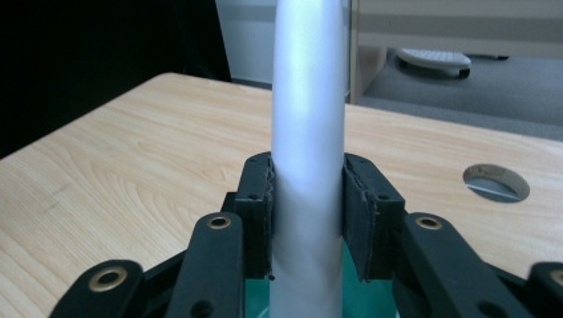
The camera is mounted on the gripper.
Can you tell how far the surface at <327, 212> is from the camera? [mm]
92
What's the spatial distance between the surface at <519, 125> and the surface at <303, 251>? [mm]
1482
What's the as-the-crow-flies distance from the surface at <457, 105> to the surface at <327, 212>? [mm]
1524
